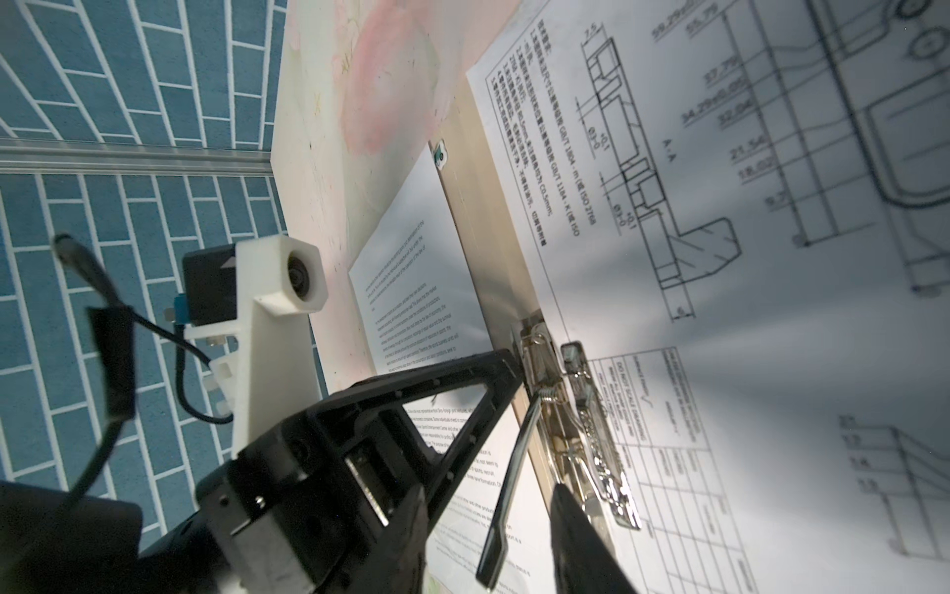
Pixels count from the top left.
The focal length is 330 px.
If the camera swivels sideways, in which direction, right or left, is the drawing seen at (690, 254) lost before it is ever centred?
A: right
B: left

B: left

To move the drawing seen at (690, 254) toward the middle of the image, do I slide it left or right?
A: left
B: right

A: left

